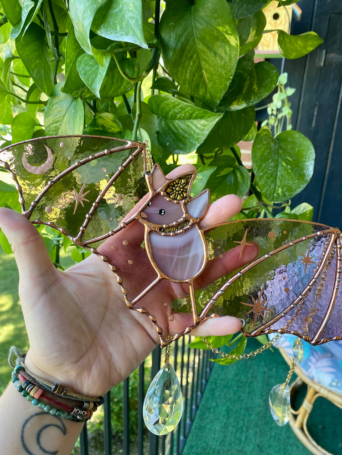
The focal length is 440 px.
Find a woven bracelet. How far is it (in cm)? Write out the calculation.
Position in the image: (49, 386)
Opposite edges: (8, 361), (95, 409)
Size in pixels = sqrt((95 - 8)^2 + (409 - 361)^2) = 99 px
Actual size: about 6.2 cm
Depth = focal length * actual size / size in pixels = 440 * 6.2 / 99 = 27.6 cm
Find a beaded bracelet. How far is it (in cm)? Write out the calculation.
Position in the image: (48, 389)
Opposite edges: (8, 362), (90, 416)
Size in pixels = sqrt((90 - 8)^2 + (416 - 362)^2) = 98 px
Actual size: about 6.0 cm
Depth = focal length * actual size / size in pixels = 440 * 6.0 / 98 = 26.9 cm
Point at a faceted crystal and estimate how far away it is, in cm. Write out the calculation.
Position in the image: (163, 402)
Opposite edges: (159, 435), (168, 363)
Size in pixels = sqrt((168 - 159)^2 + (435 - 363)^2) = 73 px
Actual size: about 4.7 cm
Depth = focal length * actual size / size in pixels = 440 * 4.7 / 73 = 28.3 cm
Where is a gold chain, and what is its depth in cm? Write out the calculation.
Position in the image: (245, 354)
Opposite edges: (208, 348), (281, 337)
Size in pixels = sqrt((281 - 208)^2 + (348 - 337)^2) = 74 px
Actual size: about 5.0 cm
Depth = focal length * actual size / size in pixels = 440 * 5.0 / 74 = 29.7 cm
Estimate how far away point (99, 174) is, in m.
0.267
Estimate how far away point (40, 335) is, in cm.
26.7
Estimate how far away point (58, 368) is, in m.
0.275
